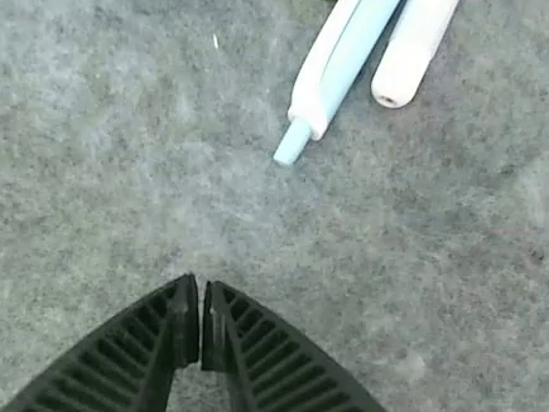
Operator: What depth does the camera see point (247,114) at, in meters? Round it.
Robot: around 0.14 meters
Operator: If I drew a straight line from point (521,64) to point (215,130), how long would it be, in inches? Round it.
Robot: around 3 inches
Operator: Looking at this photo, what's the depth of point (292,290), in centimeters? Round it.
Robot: around 14 centimeters
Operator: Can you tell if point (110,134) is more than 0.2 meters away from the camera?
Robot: no
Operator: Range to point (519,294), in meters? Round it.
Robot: around 0.15 meters
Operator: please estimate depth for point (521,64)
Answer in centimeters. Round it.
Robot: around 16 centimeters
